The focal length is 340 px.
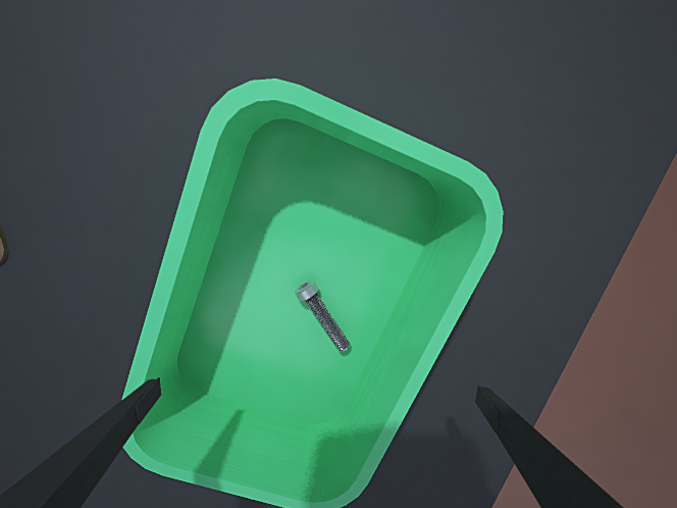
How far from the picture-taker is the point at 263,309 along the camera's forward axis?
189 mm

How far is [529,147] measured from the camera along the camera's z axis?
7.09 inches

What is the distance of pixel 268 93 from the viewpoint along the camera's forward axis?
0.115 metres

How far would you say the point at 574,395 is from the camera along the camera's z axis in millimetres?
1048

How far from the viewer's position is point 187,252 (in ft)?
0.430

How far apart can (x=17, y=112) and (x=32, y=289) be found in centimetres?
8.8

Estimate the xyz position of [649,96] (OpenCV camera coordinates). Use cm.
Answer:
(15.5, -7.8, 17.8)

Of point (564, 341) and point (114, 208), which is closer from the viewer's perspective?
point (114, 208)

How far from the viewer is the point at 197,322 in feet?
0.617

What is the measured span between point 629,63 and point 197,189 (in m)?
0.210

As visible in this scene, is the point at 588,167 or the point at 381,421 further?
the point at 588,167

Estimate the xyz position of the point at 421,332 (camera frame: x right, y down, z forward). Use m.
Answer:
(0.036, 0.035, 0.153)

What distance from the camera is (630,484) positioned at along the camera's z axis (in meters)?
1.157

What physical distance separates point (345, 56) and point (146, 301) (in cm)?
16.2

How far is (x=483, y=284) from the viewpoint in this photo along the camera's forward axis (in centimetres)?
19.8

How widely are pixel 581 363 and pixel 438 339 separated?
114.0cm
